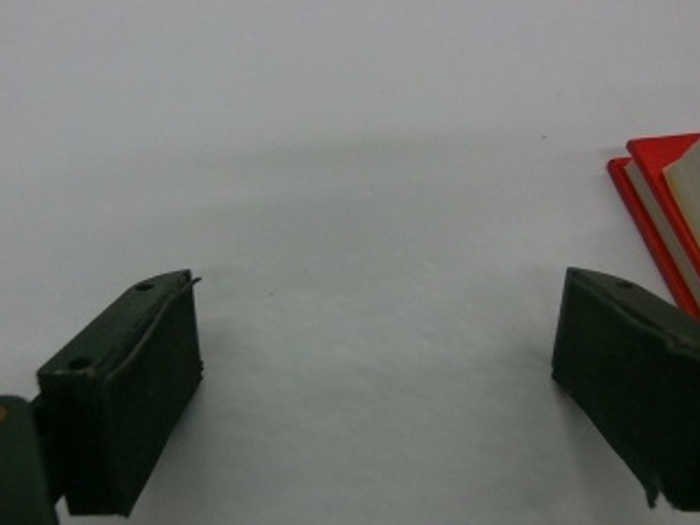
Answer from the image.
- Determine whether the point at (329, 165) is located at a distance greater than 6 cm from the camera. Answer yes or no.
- yes
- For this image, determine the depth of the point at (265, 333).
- about 10.6 cm
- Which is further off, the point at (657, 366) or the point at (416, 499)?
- the point at (416, 499)
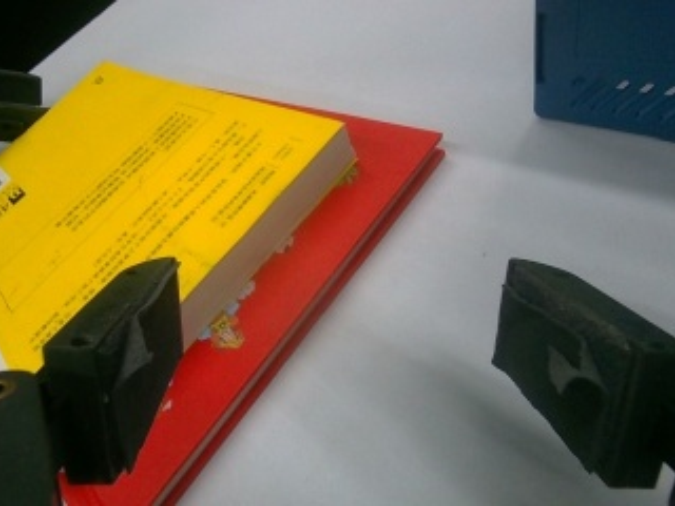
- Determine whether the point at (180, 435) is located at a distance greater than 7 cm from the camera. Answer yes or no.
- yes
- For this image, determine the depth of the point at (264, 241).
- about 16.1 cm
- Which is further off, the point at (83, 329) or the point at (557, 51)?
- the point at (557, 51)
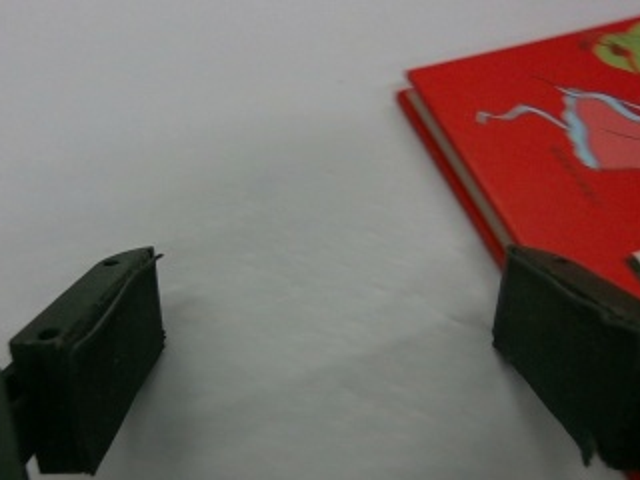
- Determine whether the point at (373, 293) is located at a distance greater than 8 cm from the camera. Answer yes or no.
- yes
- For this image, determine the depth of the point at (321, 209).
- about 11.9 cm
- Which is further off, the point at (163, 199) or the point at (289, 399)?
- the point at (163, 199)
